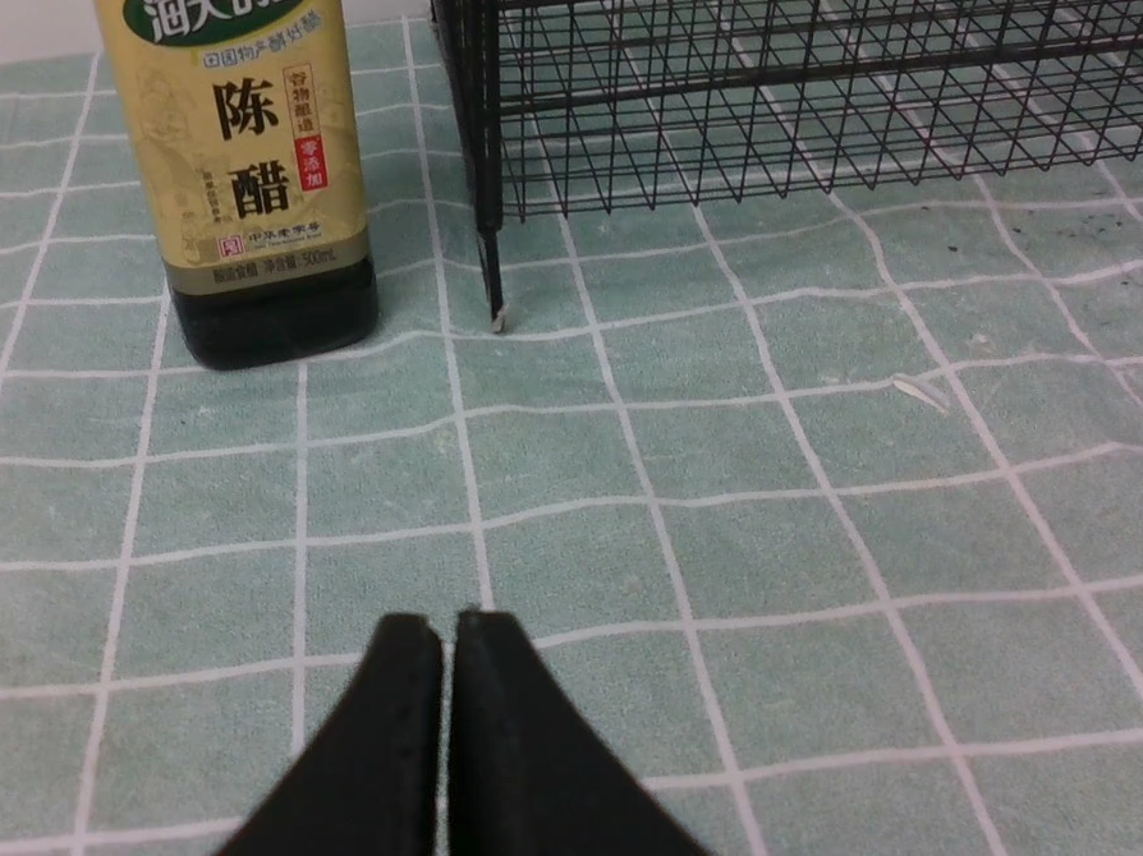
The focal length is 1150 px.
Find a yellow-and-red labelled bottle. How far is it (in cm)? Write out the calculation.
Location: (219, 4)
Edge pixels: (135, 154), (356, 127)
Size in the image = √((356 - 135)² + (154 - 127)²) = 223 px
Real size ≈ 6.1 cm
Distance from the camera = focal length · real size / size in the image = 1150 · 6.1 / 223 = 31.5 cm
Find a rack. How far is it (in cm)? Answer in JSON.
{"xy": [918, 100], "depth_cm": 46.2}
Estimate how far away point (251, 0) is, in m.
0.290
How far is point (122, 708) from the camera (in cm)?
27.7
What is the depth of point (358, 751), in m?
0.087
